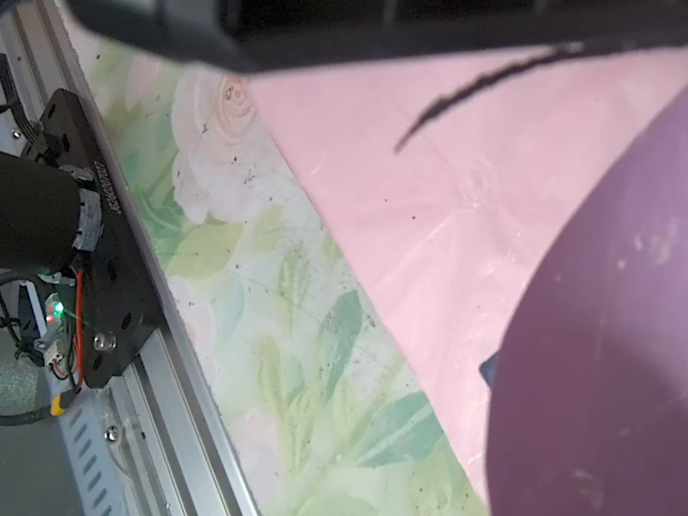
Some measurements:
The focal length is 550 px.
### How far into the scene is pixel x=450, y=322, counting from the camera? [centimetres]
Roughly 21 centimetres.

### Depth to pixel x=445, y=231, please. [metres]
0.22 metres, roughly.

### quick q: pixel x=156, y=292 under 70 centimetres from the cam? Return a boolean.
True

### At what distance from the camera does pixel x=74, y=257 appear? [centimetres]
39 centimetres or so.

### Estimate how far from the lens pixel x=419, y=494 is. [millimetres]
Around 210 millimetres.

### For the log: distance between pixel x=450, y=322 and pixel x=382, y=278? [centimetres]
Just about 4 centimetres.

